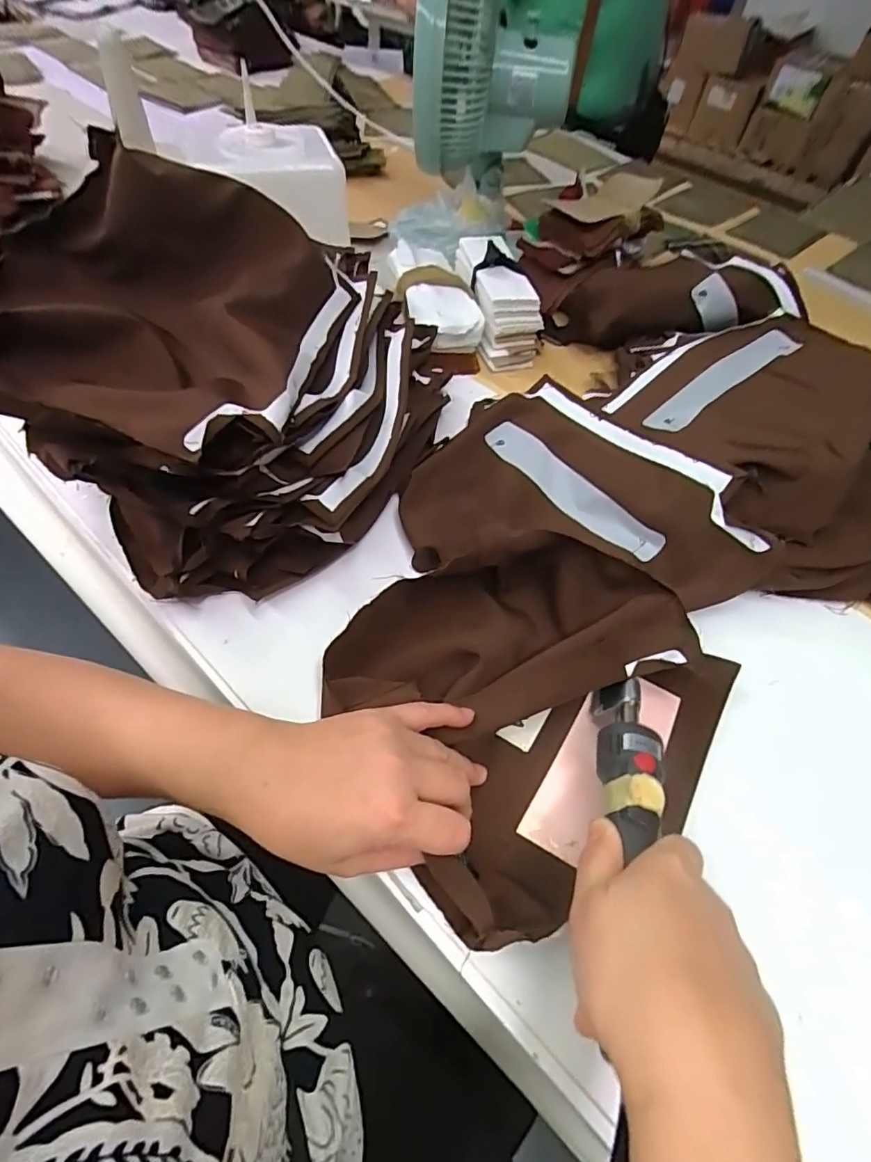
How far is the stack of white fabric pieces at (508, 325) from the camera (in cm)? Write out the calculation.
Edge pixels: (501, 265), (511, 371)
Real span ≈ 12.0 cm
Span in pixels = √((511 − 501)² + (371 − 265)²) = 106 px
Focal length ≈ 540 px
Distance = focal length × real span ÷ span in pixels = 540 × 12.0 ÷ 106 = 61.1 cm
